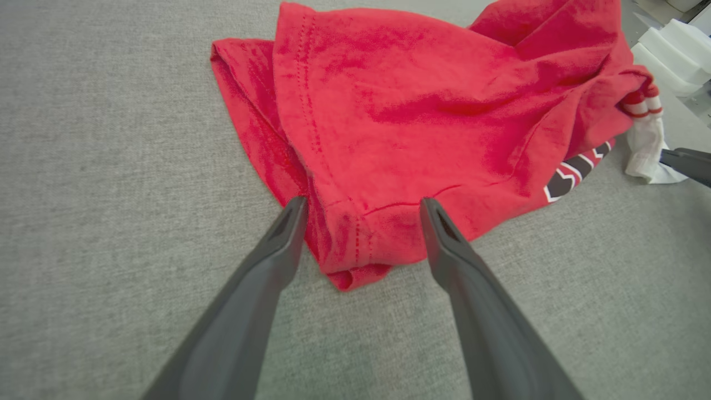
Q1. What depth would a depth sensor at the camera report for the surface at 354,131? I need it in centimeters.
A1. 13

Q2. What depth would a depth sensor at the camera report for the surface at 466,275? I need it in centimeters.
A2. 7

Q3. What depth would a depth sensor at the camera report for the surface at 508,68? I need it in centimeters.
A3. 18

Q4. What depth would a depth sensor at the camera report for the surface at 302,272? I need it in centimeters.
A4. 11

Q5. What depth would a depth sensor at the camera report for the surface at 434,208? I need it in centimeters.
A5. 9

Q6. What depth would a depth sensor at the camera report for the surface at 301,51? I need it in centimeters.
A6. 13

